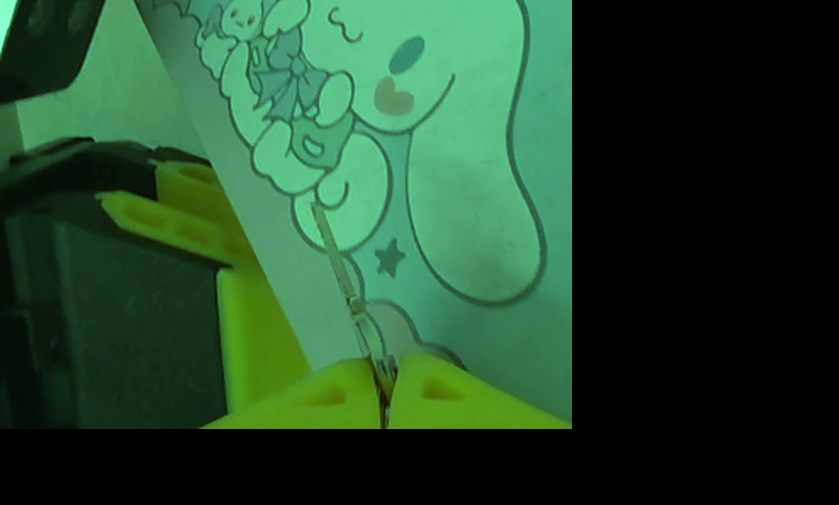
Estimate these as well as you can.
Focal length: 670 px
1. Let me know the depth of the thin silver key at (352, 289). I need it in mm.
~120 mm.
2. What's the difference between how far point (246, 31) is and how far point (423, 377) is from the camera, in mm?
~73 mm.
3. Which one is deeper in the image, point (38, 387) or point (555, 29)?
Point (38, 387).
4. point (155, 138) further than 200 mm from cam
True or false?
True.
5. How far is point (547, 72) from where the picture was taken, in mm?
~102 mm.
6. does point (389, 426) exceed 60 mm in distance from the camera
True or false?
True.
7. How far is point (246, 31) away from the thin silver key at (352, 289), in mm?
~71 mm.
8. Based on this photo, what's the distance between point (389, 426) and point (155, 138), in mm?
~259 mm.
